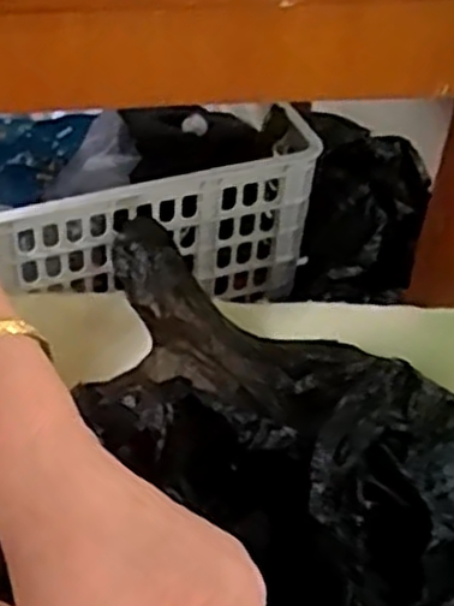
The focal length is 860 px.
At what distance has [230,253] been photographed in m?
0.998

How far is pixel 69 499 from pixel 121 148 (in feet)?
2.348

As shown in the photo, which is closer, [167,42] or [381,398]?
[167,42]

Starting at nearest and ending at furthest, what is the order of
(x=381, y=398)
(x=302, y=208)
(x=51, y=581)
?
1. (x=51, y=581)
2. (x=381, y=398)
3. (x=302, y=208)

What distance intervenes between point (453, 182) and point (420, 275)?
109 millimetres

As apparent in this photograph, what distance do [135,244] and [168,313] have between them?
77 millimetres

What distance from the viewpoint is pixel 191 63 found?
59.9 cm

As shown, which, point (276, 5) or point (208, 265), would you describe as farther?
point (208, 265)

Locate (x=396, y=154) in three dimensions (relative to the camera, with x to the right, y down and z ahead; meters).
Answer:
(0.221, -0.196, 1.140)

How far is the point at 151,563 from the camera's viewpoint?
266 mm

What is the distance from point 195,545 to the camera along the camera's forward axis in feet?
0.908

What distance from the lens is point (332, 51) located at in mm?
601

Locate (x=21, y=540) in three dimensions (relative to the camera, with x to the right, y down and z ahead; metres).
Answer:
(-0.064, 0.074, 0.268)

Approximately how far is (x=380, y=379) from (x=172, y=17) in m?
0.358

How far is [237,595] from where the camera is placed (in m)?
0.275

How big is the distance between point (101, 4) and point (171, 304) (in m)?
0.366

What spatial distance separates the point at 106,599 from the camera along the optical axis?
0.259 meters

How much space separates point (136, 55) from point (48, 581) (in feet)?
1.370

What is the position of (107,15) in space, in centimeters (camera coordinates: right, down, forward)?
(-8.1, -19.6, 56.4)

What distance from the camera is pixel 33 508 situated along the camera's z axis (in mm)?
270

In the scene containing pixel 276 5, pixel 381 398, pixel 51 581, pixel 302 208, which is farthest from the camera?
pixel 302 208

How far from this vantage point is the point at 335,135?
108.9cm
